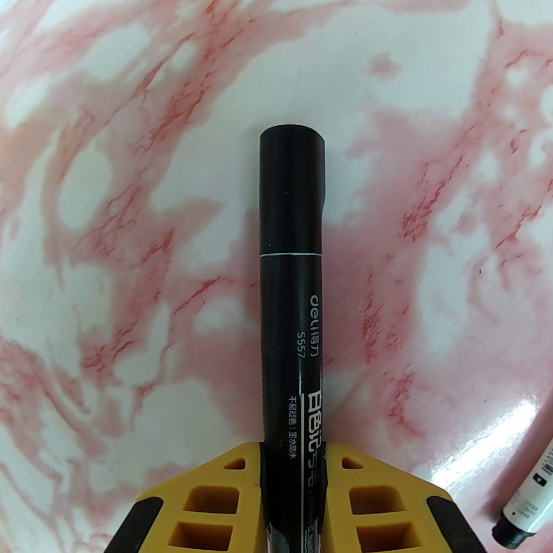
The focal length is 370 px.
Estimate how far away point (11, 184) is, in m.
0.113
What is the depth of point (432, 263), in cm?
8.9
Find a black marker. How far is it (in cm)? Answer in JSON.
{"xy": [291, 150], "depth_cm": 8.0}
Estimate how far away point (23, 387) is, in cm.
11.1
